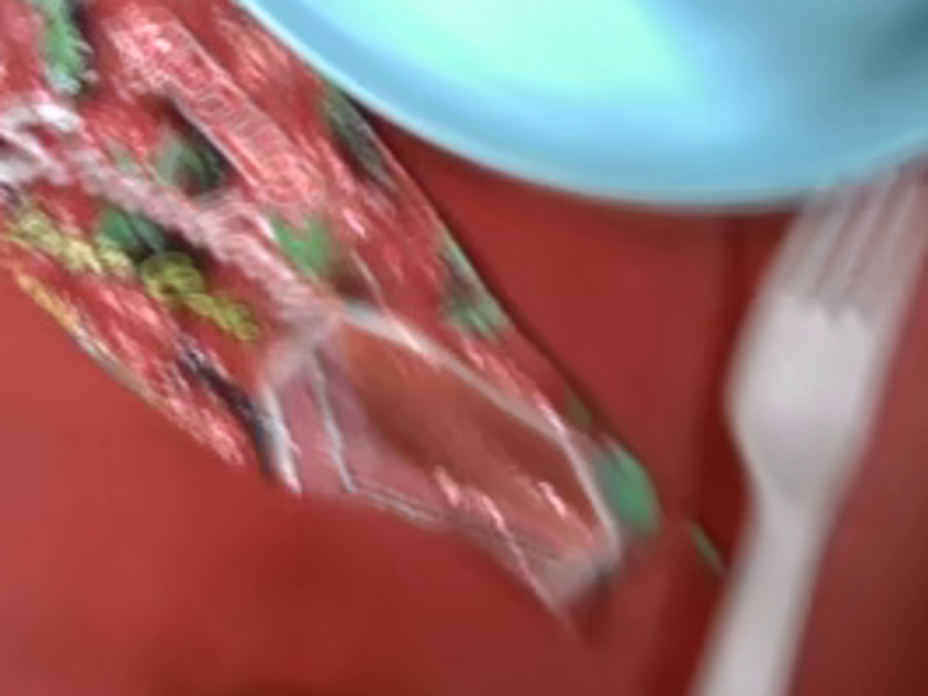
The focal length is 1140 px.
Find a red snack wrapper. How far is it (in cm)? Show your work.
Position in the image: (187, 197)
Edge pixels: (158, 404), (399, 164)
Span in the image = sqrt((399 - 158)^2 + (404 - 164)^2) = 340 px
Real span ≈ 5.3 cm
Depth = focal length * real span / span in the image = 1140 * 5.3 / 340 = 17.8 cm
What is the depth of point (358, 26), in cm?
16.6
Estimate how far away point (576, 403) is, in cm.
19.1
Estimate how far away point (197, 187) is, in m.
0.17
